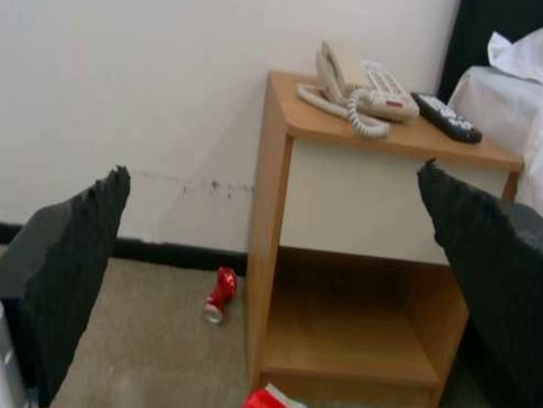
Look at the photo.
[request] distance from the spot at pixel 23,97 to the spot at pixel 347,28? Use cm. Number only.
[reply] 78.8
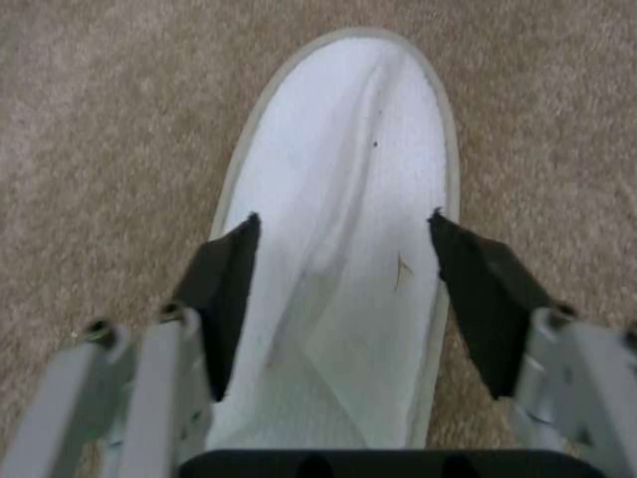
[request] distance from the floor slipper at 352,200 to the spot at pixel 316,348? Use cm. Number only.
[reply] 5.4
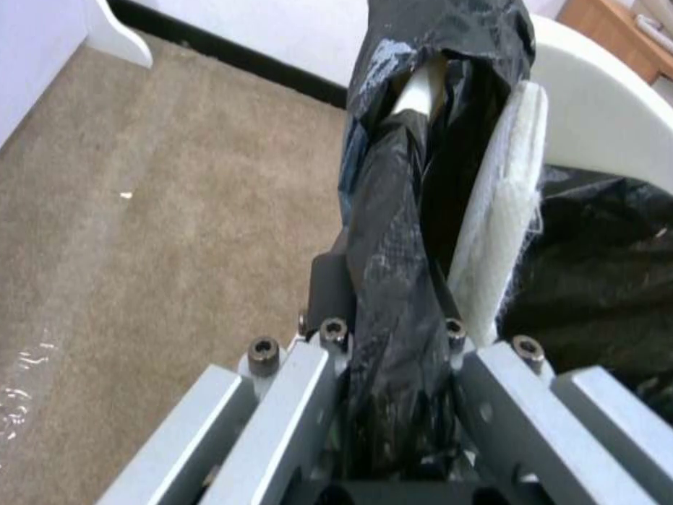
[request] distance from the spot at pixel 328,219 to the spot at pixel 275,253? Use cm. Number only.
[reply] 14.9
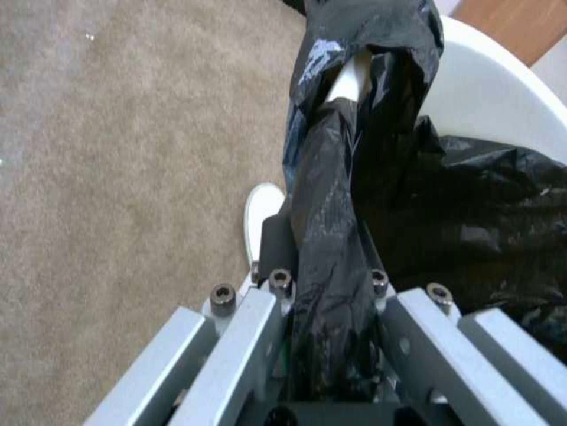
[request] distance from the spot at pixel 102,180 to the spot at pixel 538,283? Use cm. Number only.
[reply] 57.0
